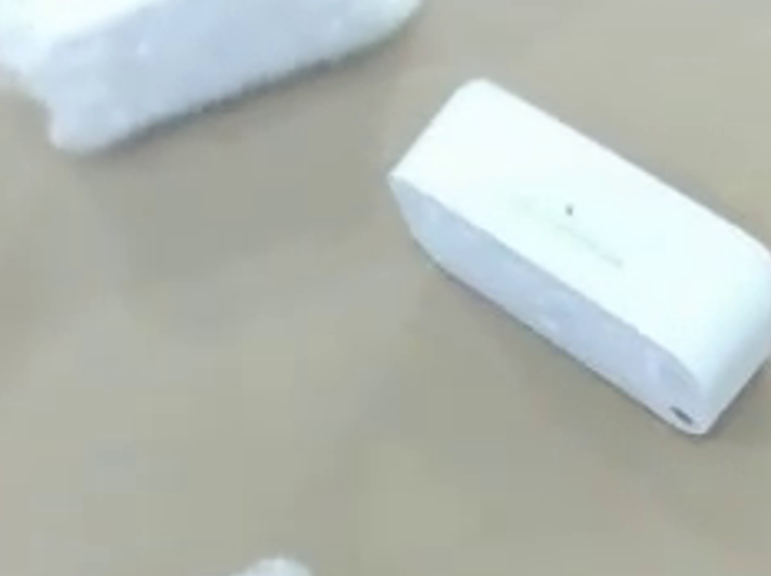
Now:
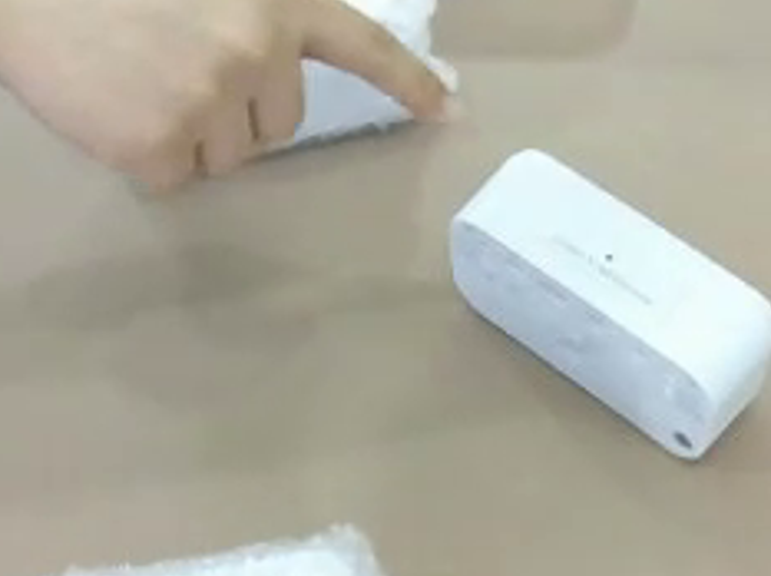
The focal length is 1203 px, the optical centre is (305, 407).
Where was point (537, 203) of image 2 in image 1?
[484, 150]
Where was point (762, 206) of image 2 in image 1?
out of view
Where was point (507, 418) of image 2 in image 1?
[483, 398]
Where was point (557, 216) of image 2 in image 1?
[507, 165]
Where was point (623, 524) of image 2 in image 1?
[619, 518]
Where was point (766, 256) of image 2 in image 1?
out of view
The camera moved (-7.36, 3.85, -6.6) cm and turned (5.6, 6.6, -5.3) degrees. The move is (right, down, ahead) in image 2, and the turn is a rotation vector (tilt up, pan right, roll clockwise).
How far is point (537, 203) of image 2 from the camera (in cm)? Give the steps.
In image 1: (484, 150)
Lens distortion: small
Corrected for the turn = (484, 150) rotated by (-5.6, -6.6, 5.3) degrees = (360, 284)
Parallax in x = 360 - 537 = -177 px
Pixels from centre = 360 - 305 = 55 px
Depth = (focal length · move right - pixels from centre · move ahead) / parallax = (1203 · (-7.36) - 55 · (-6.6)) / (-177) = (-8854.08 - (-363)) / (-177) = -8491.08 / (-177) = 48.0 cm
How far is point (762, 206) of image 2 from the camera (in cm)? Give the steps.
In image 1: out of view, so can't triangulate
Estimated depth ≈ 54.2 cm
